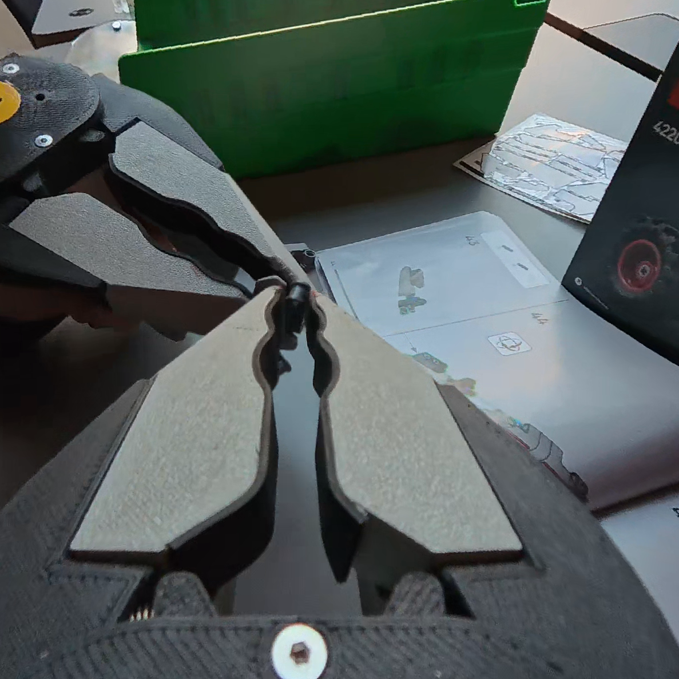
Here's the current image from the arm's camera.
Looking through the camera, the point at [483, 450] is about 0.083m away.
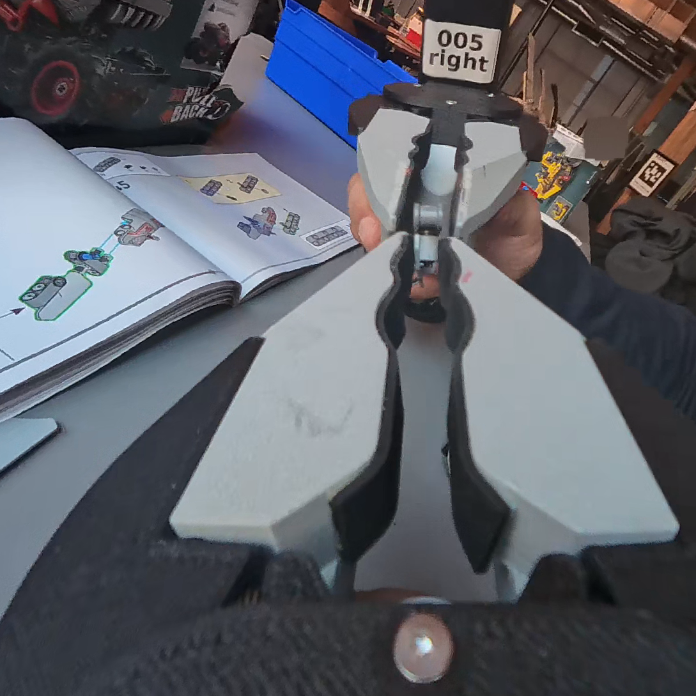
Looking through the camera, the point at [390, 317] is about 0.104m away.
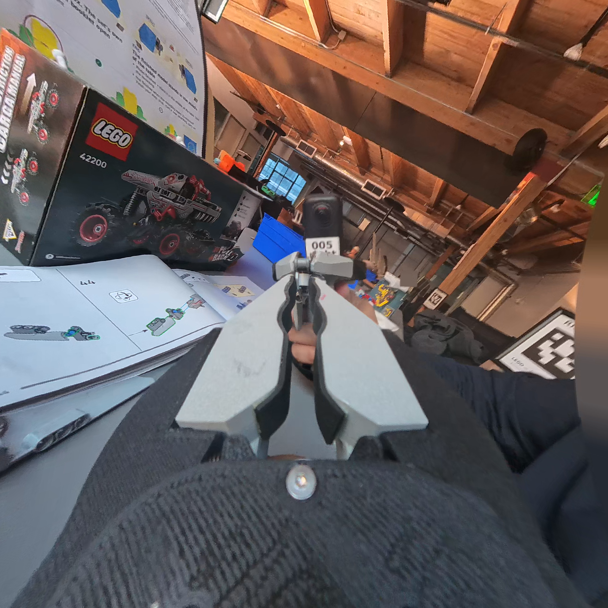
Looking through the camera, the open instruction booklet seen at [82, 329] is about 0.174m away.
